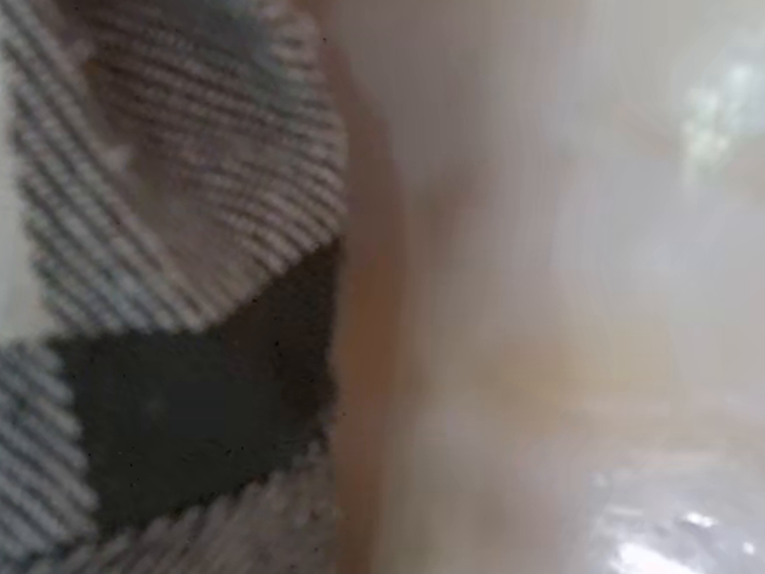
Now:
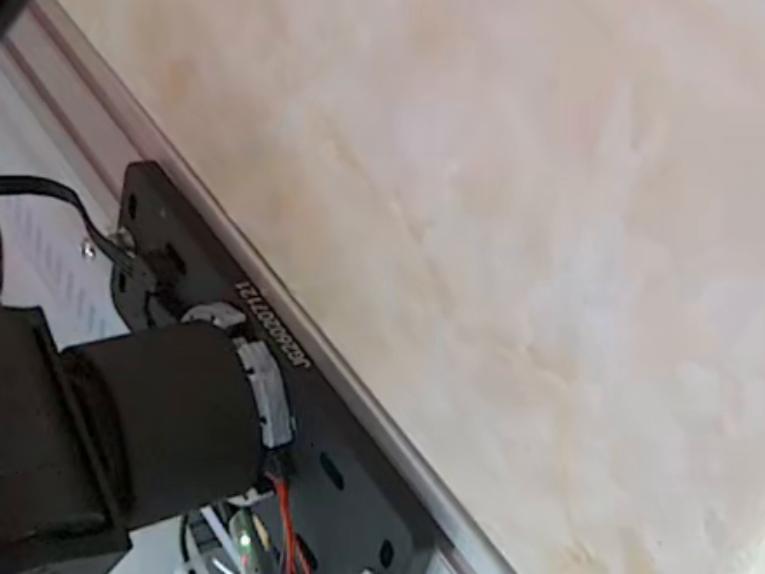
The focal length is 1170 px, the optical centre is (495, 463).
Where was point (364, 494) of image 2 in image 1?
out of view
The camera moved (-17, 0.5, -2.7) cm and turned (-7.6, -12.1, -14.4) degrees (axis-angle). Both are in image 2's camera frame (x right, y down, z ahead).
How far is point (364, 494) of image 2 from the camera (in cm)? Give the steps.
Match in image 1: out of view, so can't triangulate
Depth by eye ≈ 38.0 cm
